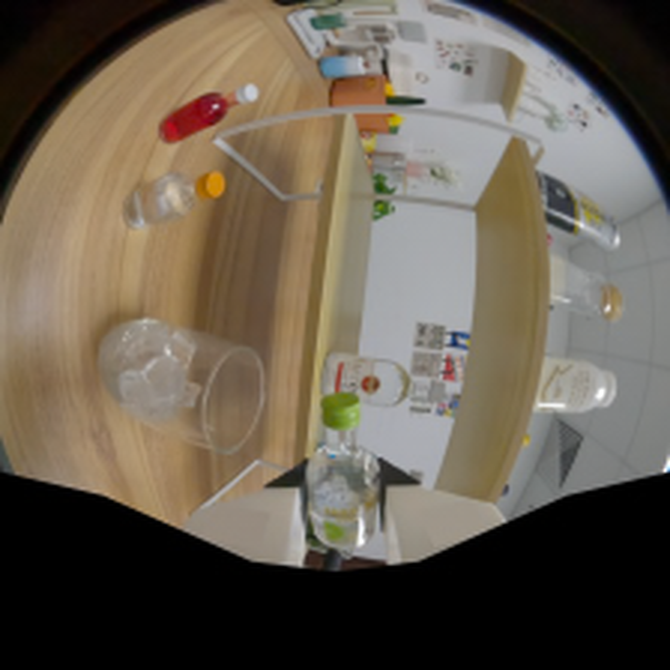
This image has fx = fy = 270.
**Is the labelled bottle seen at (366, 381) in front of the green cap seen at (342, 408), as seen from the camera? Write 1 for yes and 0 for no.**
0

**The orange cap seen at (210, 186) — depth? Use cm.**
12.9

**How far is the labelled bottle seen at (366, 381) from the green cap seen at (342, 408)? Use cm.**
9.7

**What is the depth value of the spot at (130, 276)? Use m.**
0.167

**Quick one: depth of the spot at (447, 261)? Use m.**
1.840

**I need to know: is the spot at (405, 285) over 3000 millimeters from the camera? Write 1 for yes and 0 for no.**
0

